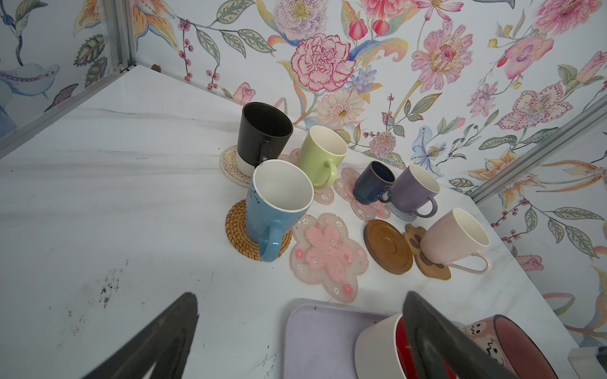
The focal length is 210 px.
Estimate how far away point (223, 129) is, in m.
0.459
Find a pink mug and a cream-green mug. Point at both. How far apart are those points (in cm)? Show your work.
Pink mug: pixel (456, 238), depth ≈ 40.1 cm
Cream-green mug: pixel (323, 152), depth ≈ 37.4 cm
Gap across the image ≈ 29.4 cm
Depth gap = 40.1 − 37.4 = 2.7 cm
Straight-line distance = √(gap across the image² + depth gap²) = √(29.4² + 2.7²) = 29.5 cm
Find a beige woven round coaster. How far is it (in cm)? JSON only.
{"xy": [243, 243], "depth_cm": 31.2}
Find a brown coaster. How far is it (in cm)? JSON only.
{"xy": [389, 249], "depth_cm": 42.8}
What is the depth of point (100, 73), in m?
0.469
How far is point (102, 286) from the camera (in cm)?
22.2
